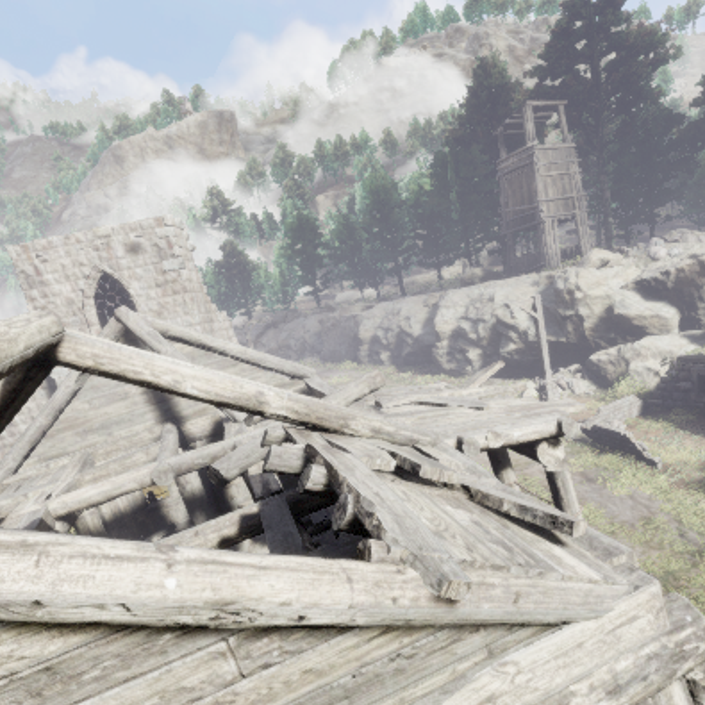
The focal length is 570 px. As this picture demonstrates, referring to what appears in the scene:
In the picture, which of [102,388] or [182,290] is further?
[182,290]

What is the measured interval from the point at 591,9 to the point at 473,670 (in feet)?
140

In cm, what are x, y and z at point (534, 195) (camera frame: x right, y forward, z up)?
(1046, 3330, 873)

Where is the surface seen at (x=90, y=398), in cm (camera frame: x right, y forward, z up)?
(-687, 1587, -134)

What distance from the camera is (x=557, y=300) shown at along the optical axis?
27.9m

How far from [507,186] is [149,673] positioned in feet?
118

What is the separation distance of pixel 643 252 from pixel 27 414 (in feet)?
95.0

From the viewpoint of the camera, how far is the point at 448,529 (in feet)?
13.9

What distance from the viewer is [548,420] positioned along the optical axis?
9311 mm

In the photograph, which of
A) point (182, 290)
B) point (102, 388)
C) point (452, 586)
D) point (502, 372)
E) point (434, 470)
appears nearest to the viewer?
point (452, 586)

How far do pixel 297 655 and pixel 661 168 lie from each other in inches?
1917

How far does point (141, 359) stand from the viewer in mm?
7173

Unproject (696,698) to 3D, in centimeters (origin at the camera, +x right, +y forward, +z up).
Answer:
(272, 391, -272)

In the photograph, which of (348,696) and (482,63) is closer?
(348,696)

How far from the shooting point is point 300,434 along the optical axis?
7.42m

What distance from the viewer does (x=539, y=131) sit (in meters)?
41.5

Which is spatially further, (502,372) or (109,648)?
(502,372)

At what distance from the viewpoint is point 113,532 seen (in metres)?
16.2

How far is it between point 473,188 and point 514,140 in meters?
4.33

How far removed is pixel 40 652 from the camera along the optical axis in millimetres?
2771

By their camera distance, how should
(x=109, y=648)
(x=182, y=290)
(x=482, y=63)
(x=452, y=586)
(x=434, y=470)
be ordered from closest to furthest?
(x=109, y=648) → (x=452, y=586) → (x=434, y=470) → (x=182, y=290) → (x=482, y=63)

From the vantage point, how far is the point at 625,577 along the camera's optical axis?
4067 mm

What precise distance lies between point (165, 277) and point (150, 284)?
62cm
